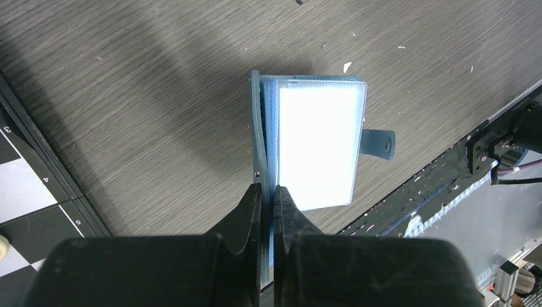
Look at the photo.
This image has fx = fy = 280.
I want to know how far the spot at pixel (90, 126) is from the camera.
186 mm
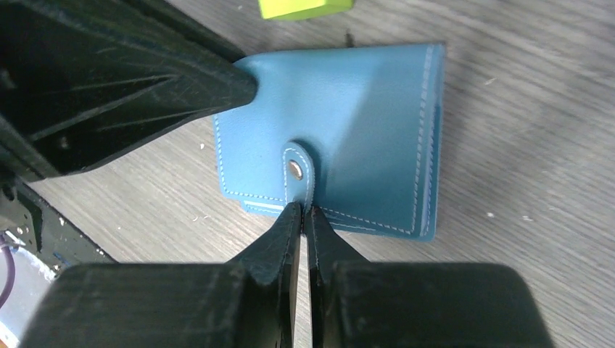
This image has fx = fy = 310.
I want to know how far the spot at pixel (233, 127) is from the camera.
152 mm
